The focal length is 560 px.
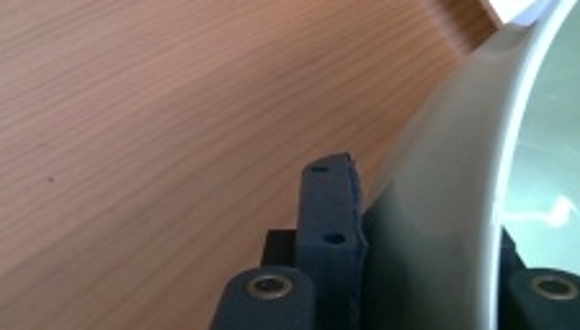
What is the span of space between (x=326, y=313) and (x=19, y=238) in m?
0.058

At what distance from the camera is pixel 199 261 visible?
11.4cm

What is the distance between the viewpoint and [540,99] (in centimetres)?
12.0

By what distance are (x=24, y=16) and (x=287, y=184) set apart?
0.061 meters

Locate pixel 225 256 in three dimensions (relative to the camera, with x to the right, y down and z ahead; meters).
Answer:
(-0.013, 0.019, 0.116)

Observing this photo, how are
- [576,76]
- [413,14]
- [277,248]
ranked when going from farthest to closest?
[413,14] > [576,76] > [277,248]

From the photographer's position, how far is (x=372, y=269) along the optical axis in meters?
0.085

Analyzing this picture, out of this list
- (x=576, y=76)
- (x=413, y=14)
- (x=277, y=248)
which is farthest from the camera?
(x=413, y=14)

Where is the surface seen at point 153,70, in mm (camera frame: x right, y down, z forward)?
(-28, -19, 122)

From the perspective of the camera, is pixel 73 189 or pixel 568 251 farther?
pixel 568 251

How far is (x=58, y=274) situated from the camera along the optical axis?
103 mm

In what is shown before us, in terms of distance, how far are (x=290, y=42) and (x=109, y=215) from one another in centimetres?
6.0

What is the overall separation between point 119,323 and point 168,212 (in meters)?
0.023

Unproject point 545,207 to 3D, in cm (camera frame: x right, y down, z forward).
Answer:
(6.3, 1.0, 13.3)

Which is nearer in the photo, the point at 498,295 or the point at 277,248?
the point at 498,295

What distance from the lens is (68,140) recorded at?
11.0 centimetres

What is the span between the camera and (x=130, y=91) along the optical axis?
0.388 ft

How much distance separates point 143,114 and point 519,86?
77 millimetres

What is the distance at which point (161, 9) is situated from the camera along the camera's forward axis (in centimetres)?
12.6

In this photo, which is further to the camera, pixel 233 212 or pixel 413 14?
pixel 413 14

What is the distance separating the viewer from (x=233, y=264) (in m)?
0.117

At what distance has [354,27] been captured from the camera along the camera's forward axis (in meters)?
0.149

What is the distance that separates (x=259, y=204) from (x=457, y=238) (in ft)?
0.203
